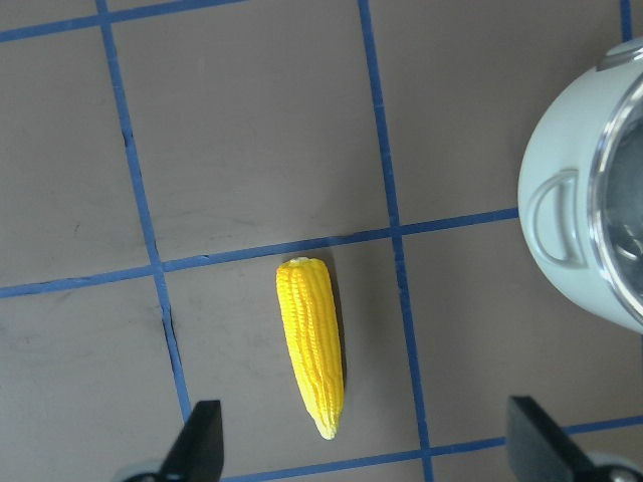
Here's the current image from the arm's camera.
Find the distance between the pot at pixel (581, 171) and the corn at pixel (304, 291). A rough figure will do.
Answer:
about 9 inches
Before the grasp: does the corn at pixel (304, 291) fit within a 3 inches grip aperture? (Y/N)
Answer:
Y
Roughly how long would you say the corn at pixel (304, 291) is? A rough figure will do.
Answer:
about 7 inches
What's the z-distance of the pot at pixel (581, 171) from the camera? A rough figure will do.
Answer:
about 13 inches
